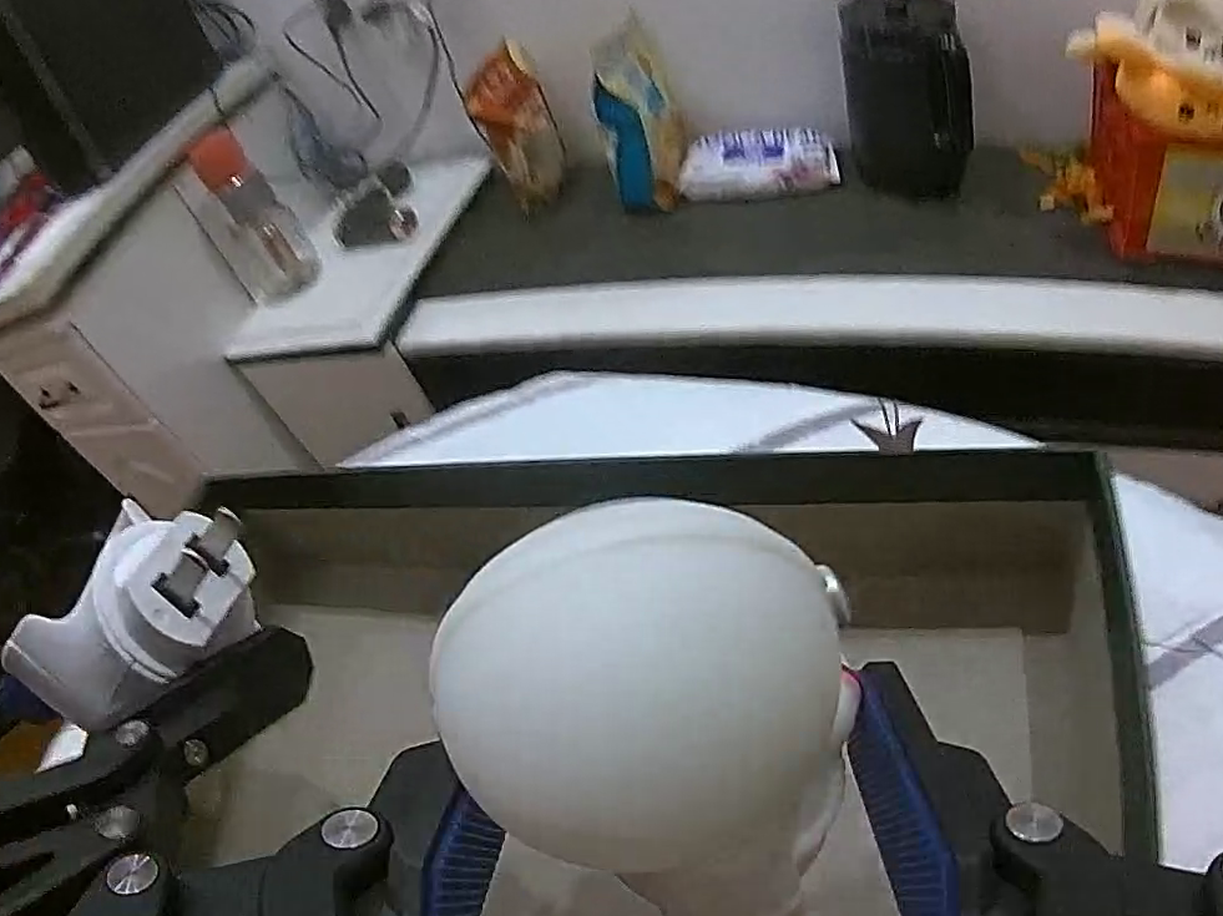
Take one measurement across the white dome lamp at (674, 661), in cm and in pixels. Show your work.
Real size ≈ 4.8 cm
Edge pixels: (563, 859), (754, 520)
Size in pixels = √((754 - 563)² + (859 - 520)²) = 389 px
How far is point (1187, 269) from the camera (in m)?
0.670
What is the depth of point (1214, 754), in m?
0.159
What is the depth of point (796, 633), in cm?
8.9
